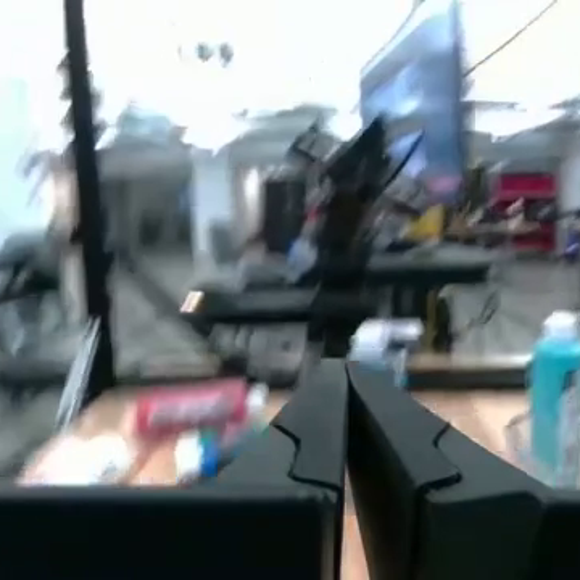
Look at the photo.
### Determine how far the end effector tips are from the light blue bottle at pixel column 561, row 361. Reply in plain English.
Around 438 millimetres to the light blue bottle at pixel column 561, row 361.

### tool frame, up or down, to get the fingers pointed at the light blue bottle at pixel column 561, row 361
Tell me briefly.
Move down.

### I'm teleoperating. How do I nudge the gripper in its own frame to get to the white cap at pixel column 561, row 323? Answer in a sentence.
The gripper should go 239 millimetres right, 142 millimetres down and 352 millimetres forward.

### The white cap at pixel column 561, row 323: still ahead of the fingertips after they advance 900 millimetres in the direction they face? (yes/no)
No.

